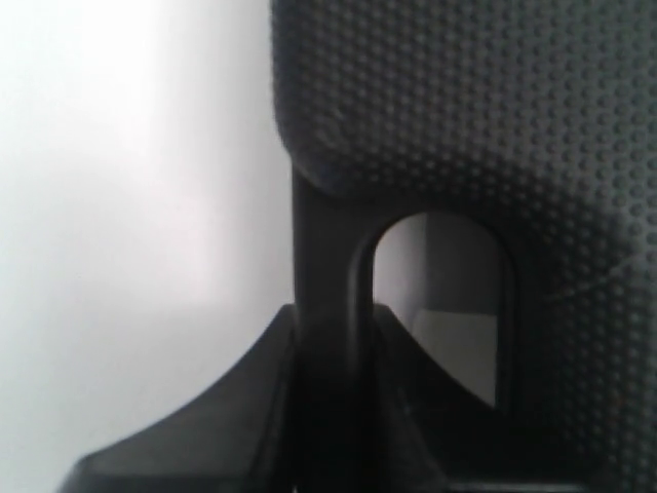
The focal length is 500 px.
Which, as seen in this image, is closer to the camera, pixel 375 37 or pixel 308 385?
pixel 375 37

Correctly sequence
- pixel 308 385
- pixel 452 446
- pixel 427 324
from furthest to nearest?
pixel 427 324
pixel 308 385
pixel 452 446

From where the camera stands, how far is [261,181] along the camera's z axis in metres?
0.125

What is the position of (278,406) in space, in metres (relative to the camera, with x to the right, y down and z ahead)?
(-0.007, 0.026, 0.073)

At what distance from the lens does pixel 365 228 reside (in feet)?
0.275

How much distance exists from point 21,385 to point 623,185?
0.511 ft

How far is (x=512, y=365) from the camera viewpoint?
8.2 cm

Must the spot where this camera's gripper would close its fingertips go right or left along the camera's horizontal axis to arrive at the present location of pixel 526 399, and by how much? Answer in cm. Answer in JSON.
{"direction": "right", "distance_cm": 2.9}

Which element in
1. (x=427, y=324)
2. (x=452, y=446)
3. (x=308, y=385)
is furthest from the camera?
(x=427, y=324)

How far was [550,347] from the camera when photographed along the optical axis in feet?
0.243

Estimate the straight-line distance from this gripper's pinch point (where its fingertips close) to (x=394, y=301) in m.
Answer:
0.021

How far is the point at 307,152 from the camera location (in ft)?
0.243

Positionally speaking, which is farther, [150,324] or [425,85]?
[150,324]

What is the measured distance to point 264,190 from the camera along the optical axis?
0.410ft

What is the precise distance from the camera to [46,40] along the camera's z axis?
0.434ft

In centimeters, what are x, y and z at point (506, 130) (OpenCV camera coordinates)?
(2.4, -1.3, 6.8)

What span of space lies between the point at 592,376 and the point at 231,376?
0.177ft

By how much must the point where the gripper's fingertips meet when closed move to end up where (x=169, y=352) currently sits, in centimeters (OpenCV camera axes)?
(-4.3, 0.0, 1.4)

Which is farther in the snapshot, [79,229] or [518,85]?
[79,229]

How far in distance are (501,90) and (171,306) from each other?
3.90 inches

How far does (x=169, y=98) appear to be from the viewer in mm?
127

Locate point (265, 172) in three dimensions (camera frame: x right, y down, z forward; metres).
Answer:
(-0.015, -0.013, 0.124)

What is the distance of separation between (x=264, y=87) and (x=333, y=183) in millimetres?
56

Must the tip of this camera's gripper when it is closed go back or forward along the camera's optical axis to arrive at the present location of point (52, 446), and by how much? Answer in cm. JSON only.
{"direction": "forward", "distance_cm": 2.4}

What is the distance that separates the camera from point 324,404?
0.091 metres

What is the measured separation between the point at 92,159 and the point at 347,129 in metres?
0.089
